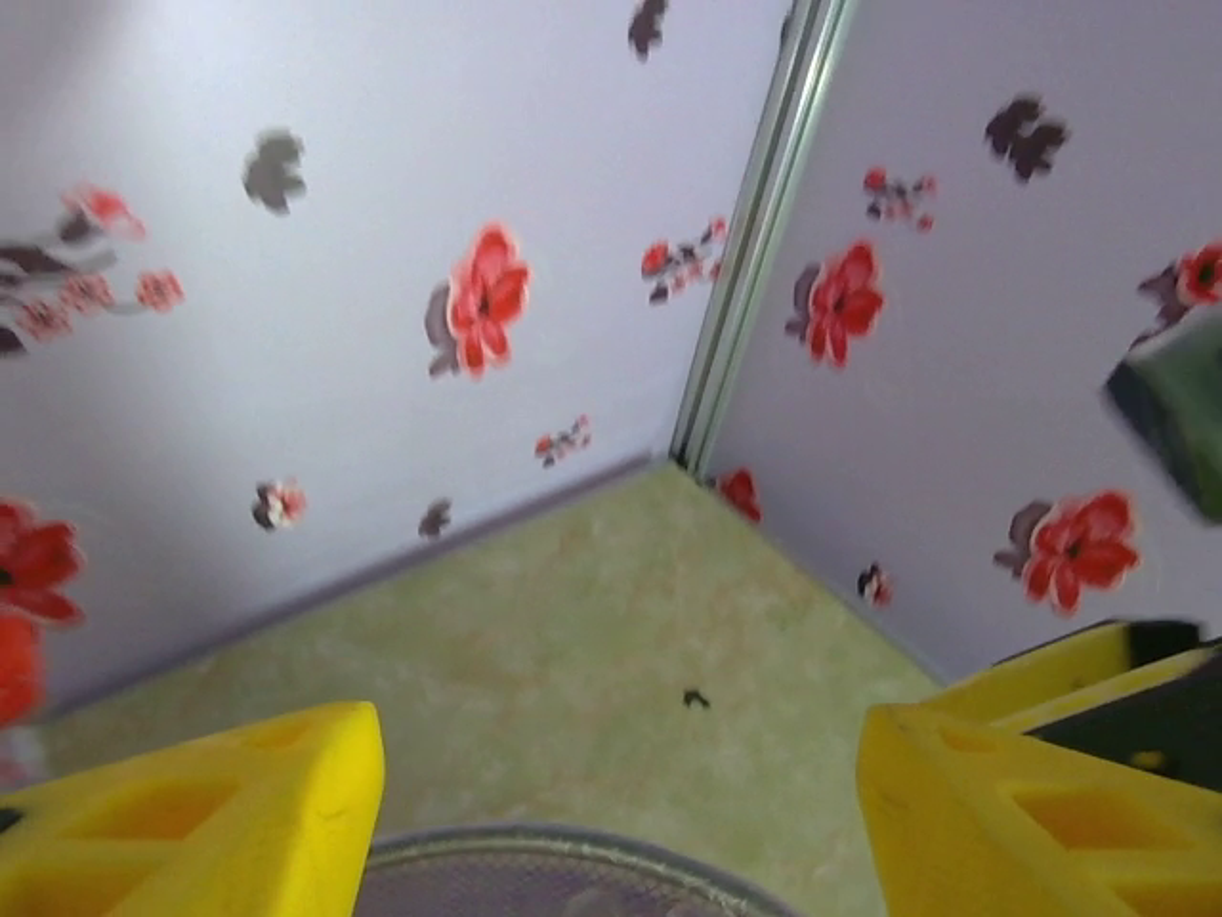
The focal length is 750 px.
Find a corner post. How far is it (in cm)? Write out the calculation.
Position in the image: (755, 230)
Opposite edges: (730, 225), (779, 240)
Size in pixels = √((779 − 730)² + (240 − 225)²) = 51 px
Physical size ≈ 4.7 cm
Depth = focal length × physical size ÷ size in pixels = 750 × 4.7 ÷ 51 = 69.1 cm
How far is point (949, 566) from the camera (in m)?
0.67
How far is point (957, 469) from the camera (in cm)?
63.6
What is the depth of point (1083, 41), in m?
0.48
